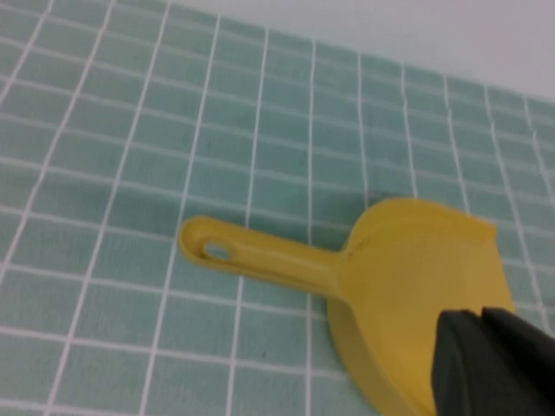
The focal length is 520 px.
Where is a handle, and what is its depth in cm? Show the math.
Pixel: (217, 244)
Edge pixels: (180, 234), (337, 277)
Apparent size = sqrt((337 - 180)^2 + (277 - 234)^2) = 163 px
True size ≈ 10.6 cm
Distance = focal length * true size / apparent size = 520 * 10.6 / 163 = 33.8 cm
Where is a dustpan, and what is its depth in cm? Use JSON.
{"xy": [417, 259], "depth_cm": 43.5}
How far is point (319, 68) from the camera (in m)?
0.56
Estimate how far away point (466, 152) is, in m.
0.54
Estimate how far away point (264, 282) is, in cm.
38.9
